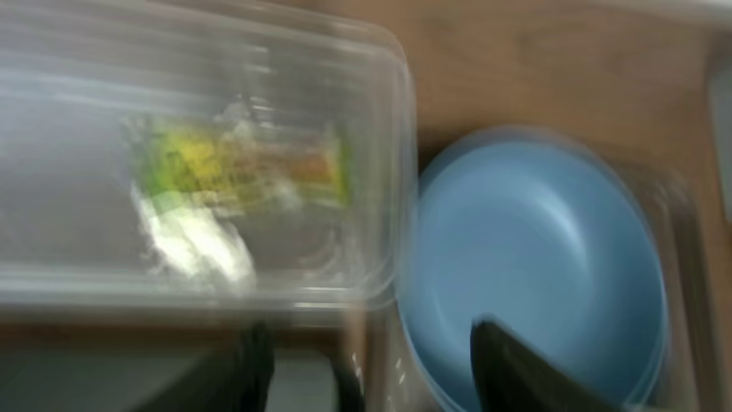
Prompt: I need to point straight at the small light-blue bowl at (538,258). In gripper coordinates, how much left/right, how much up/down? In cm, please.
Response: You'd move 13.8 centimeters to the right and 9.8 centimeters down.

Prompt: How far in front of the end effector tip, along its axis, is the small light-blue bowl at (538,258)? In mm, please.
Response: Around 182 millimeters forward.

